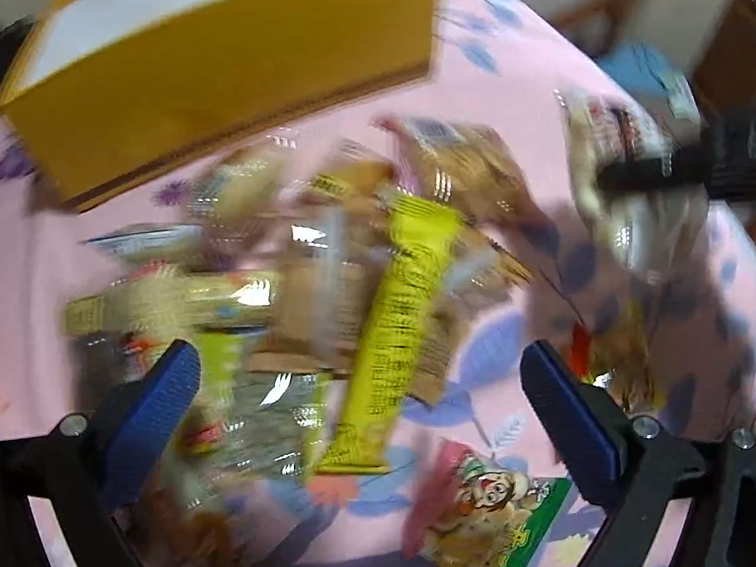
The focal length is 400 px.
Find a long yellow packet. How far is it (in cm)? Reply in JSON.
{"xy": [398, 323], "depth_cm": 17.2}
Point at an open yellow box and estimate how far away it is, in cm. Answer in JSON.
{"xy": [229, 75], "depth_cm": 24.4}
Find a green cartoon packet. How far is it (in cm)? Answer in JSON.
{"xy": [496, 525], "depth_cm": 14.6}
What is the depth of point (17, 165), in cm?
31.7
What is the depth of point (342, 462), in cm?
16.6
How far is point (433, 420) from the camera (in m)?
0.189
